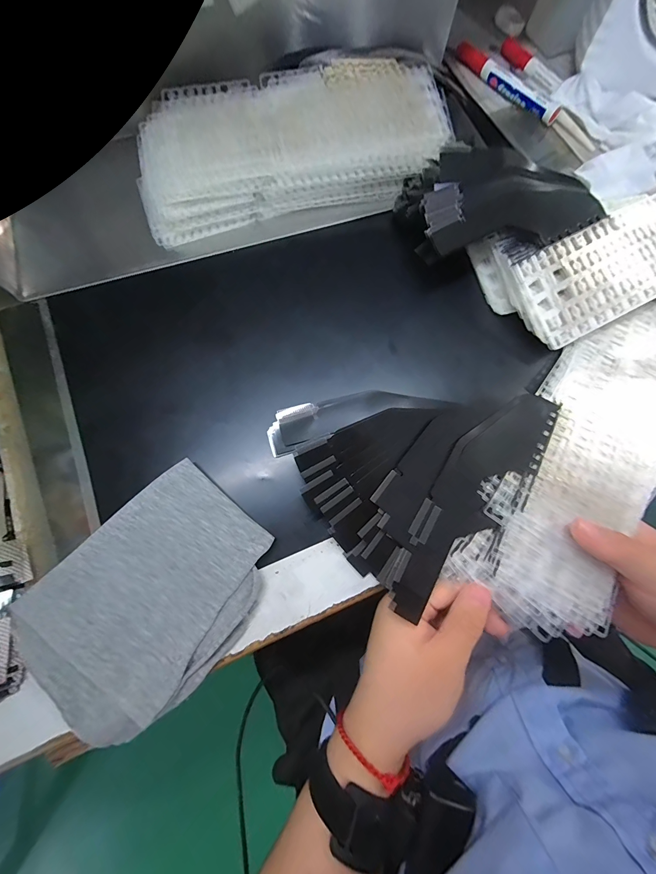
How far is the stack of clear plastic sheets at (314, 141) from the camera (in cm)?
30.0
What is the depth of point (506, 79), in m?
0.358
